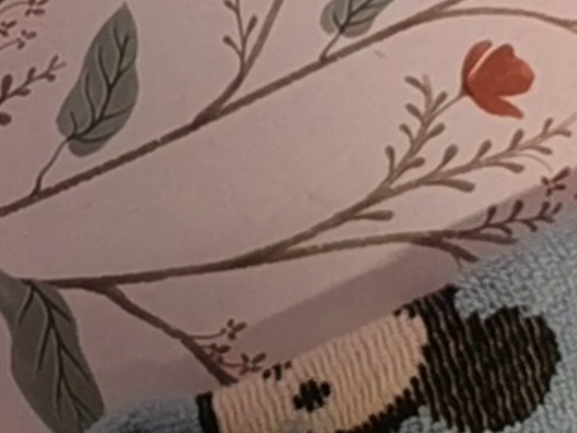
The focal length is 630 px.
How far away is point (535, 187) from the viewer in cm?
11.1

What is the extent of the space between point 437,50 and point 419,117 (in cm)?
1.4

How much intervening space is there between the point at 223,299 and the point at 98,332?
0.91 inches

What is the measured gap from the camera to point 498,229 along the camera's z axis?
10.9cm

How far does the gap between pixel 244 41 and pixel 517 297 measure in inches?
2.68

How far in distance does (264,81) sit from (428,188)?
0.118 feet

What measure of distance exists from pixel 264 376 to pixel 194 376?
0.013m

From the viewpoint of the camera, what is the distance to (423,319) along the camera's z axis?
3.91 inches

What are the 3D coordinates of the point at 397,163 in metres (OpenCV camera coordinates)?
(0.020, -0.009, 0.112)

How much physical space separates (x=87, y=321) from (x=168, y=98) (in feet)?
0.143

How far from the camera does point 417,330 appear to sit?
98 mm

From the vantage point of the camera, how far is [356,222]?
0.360 feet

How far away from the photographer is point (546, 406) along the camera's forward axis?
0.315 ft

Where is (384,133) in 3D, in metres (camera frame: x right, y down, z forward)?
(0.017, -0.015, 0.113)

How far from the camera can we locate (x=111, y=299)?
10.7 cm

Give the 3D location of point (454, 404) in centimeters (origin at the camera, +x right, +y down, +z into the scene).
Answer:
(2.7, 3.0, 9.6)

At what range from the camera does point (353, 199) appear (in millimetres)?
110

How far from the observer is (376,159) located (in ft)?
0.367
